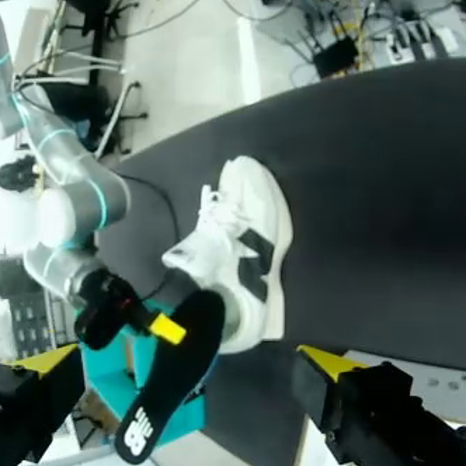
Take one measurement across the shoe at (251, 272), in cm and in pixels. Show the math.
True size: about 23.4 cm
Edges: (201, 193), (284, 324)
Size in pixels = sqrt((284 - 201)^2 + (324 - 193)^2) = 155 px
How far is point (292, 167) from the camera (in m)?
0.403
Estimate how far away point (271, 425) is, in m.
0.448
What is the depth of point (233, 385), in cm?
52.6
